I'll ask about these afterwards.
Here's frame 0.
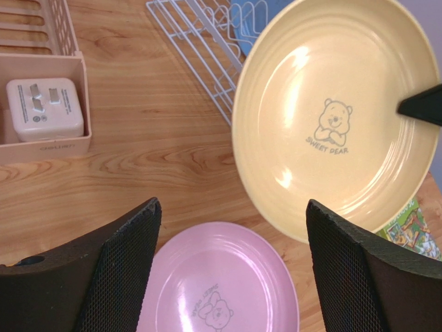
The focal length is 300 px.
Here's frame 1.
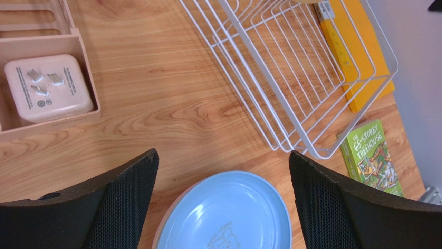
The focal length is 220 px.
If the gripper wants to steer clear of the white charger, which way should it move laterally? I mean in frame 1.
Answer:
Right.
